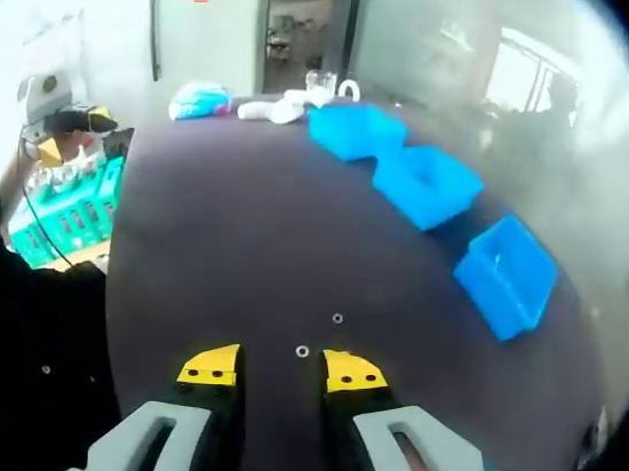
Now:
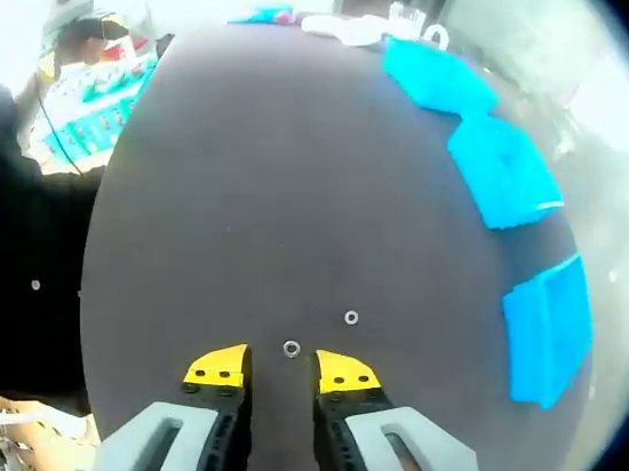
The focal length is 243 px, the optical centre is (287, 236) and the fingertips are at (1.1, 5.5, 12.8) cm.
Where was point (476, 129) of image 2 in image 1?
[394, 163]
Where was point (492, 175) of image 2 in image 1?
[415, 192]
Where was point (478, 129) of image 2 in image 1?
[396, 162]
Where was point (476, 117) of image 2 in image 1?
[392, 152]
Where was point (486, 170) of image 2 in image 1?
[409, 190]
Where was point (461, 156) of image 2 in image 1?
[386, 187]
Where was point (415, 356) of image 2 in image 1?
[400, 335]
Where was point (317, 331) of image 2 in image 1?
[317, 333]
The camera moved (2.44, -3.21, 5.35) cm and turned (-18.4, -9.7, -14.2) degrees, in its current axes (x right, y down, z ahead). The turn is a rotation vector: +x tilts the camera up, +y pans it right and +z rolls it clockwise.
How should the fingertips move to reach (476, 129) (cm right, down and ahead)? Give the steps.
Match in image 1: (394, 163)
Lens distortion: too large to triangulate
Depth ≈ 16.5 cm
Right of the camera ≈ 18.3 cm
Down from the camera ≈ -10.4 cm
Offset = (right, down, depth) - fingertips = (18.3, -10.4, 16.5) - (1.1, 5.5, 12.8) = (17.2, -15.9, 3.7) cm
Is that point where the fingertips would close? no
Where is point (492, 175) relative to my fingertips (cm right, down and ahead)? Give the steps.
Match in image 1: (415, 192)
Lens distortion: too large to triangulate
Depth ≈ 16.1 cm
Right of the camera ≈ 19.1 cm
Down from the camera ≈ -5.7 cm
Offset = (right, down, depth) - fingertips = (19.1, -5.7, 16.1) - (1.1, 5.5, 12.8) = (18.0, -11.2, 3.3) cm
Is that point where the fingertips would close? no
